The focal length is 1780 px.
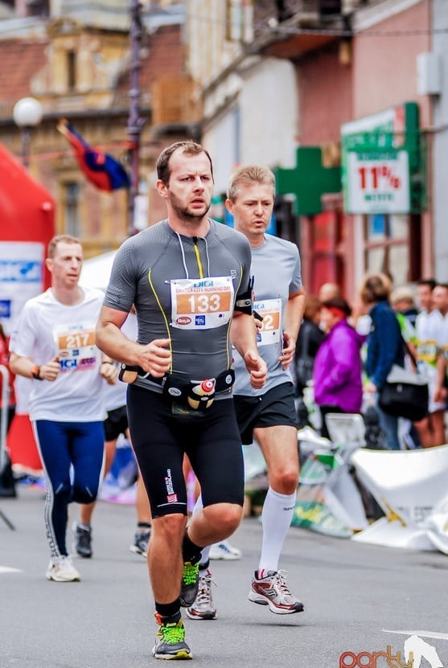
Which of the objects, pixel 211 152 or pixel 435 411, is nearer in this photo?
pixel 435 411

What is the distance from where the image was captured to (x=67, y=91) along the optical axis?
208 feet

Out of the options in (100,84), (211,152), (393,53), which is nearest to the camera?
(393,53)

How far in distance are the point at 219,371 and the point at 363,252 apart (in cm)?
1684

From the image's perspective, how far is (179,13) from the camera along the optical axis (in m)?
64.1

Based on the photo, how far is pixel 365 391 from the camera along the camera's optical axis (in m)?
14.8

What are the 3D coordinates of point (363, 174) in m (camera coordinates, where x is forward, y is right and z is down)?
(20.65, 1.61, -1.85)

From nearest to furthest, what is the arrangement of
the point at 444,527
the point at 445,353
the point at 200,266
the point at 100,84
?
the point at 200,266, the point at 444,527, the point at 445,353, the point at 100,84

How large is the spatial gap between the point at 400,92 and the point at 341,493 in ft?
30.5

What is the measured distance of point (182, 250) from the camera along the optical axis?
22.5 ft

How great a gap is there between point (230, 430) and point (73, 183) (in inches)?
2260

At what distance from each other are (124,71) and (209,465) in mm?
57111

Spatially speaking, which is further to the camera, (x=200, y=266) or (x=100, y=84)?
(x=100, y=84)

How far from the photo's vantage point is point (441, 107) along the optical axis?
2031cm

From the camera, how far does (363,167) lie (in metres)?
20.7

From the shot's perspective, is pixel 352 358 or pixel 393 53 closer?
pixel 352 358

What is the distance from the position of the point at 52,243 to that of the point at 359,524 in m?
3.83

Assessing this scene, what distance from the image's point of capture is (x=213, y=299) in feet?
22.5

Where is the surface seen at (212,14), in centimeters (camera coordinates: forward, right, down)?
(3629, -23, -649)

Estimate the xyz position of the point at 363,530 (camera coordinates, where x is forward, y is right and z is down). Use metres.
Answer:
(12.93, 1.01, 1.43)

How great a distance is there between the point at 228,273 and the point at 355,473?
6.46 meters

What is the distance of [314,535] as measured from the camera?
1318cm

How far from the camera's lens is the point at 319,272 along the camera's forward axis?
84.6ft
